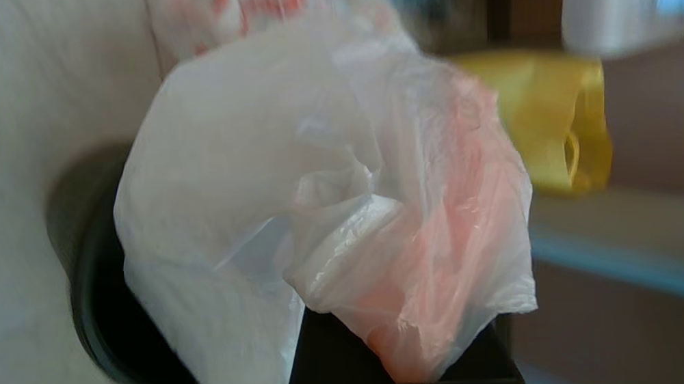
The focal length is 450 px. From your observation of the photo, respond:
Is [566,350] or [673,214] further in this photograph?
[566,350]

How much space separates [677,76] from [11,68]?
100.1 cm

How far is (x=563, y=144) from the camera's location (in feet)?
2.16

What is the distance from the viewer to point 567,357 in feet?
3.60

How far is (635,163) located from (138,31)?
2.932 feet

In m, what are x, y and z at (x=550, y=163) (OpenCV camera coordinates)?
(0.319, -0.043, 0.688)

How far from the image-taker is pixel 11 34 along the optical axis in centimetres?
49.6

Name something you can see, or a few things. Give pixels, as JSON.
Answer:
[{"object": "bunched handle", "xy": [420, 272]}, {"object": "bin", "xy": [99, 326]}]

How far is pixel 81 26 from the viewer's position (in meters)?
0.54

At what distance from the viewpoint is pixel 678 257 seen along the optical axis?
629mm

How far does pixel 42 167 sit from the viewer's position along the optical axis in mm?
536

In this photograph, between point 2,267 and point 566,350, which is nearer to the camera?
point 2,267

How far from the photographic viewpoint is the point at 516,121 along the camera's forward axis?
2.285 ft

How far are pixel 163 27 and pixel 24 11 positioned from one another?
0.522 feet

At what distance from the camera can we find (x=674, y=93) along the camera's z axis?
0.79 m

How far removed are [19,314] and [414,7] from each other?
0.80m

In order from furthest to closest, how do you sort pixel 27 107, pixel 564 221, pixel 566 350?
pixel 566 350 → pixel 564 221 → pixel 27 107

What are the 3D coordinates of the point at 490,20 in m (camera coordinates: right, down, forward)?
(0.295, -0.344, 0.894)
